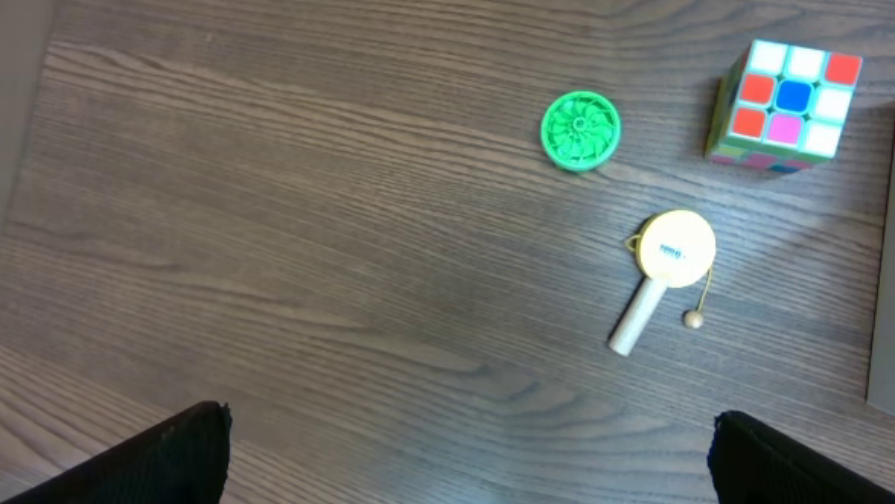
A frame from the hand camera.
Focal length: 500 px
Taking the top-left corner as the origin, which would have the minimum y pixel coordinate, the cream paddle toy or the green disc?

The green disc.

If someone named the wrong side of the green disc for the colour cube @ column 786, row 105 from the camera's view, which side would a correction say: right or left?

Right.

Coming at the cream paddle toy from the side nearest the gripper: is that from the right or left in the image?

Left.

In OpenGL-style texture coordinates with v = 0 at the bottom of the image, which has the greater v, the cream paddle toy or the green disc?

The green disc.

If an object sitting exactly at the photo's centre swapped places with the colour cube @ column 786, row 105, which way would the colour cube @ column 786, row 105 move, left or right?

Left.

